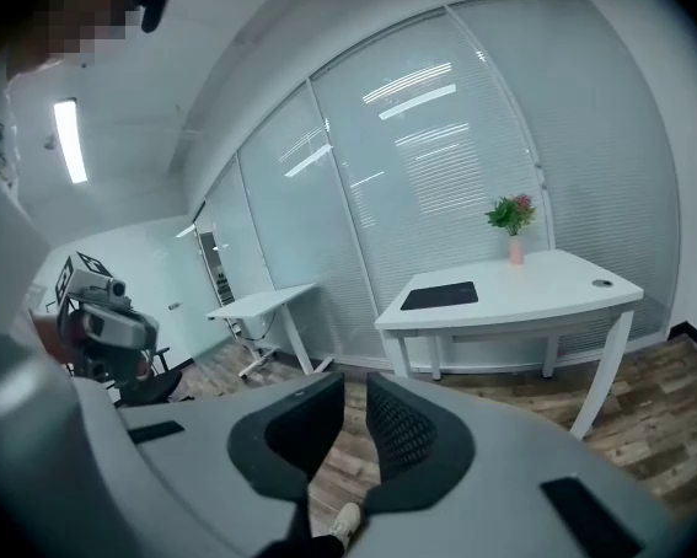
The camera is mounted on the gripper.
- the mat near x=440, y=296 to the small potted plant near x=511, y=221 dist (m): 0.44
- the spot at pixel x=293, y=143–the spot at pixel x=365, y=314 distance (m): 1.49
- range to the small potted plant near x=511, y=221 (m): 0.58
- the spot at pixel x=312, y=301 depth value (m): 1.67
- the mat near x=440, y=296 z-depth (m): 0.63
- farther item, the spot at pixel x=370, y=207 vs the spot at pixel x=192, y=321: spot at pixel x=192, y=321
- the spot at pixel x=475, y=125 vs the spot at pixel x=293, y=143 closest: spot at pixel x=475, y=125
